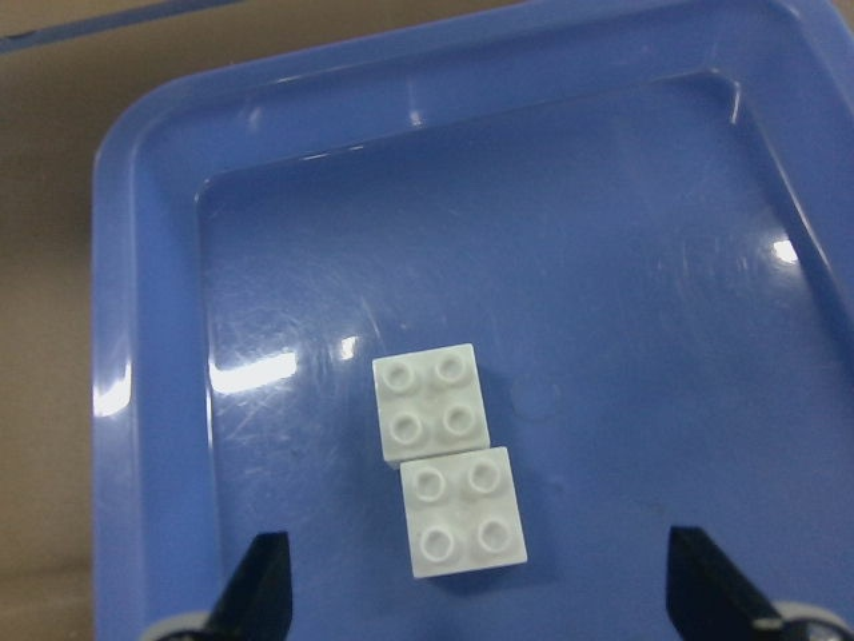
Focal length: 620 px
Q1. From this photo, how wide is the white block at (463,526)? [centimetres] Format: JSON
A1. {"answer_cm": 3.8}

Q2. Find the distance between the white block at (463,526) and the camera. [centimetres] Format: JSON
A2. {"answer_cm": 21.3}

